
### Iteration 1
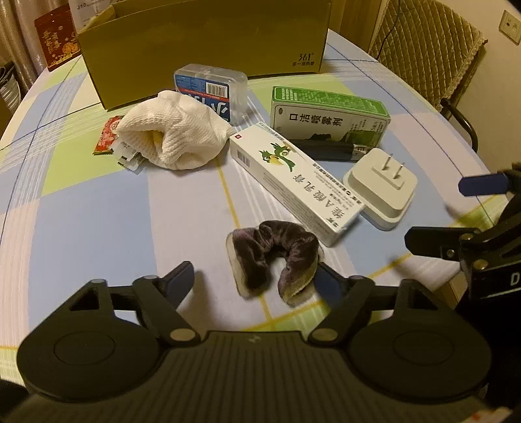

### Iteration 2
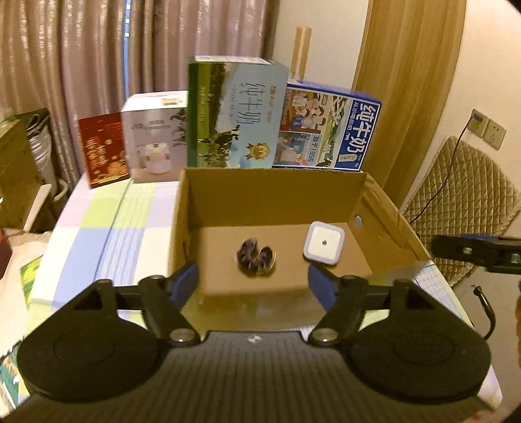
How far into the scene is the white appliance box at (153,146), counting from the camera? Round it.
Around 48 centimeters.
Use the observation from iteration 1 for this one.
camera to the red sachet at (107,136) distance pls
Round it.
24 centimeters.
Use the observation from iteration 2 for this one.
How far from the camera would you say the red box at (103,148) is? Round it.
Roughly 45 centimeters.
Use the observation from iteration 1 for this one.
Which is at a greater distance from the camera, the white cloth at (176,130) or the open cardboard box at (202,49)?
The open cardboard box lies farther out.
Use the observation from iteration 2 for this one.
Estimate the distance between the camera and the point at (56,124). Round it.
105 centimeters or so.
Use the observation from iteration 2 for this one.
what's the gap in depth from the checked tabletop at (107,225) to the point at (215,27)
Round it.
The point at (215,27) is 62 centimeters farther back.
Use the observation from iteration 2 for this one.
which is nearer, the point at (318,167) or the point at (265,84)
The point at (265,84) is closer to the camera.
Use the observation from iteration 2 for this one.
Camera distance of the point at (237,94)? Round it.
It's roughly 45 centimeters from the lens.
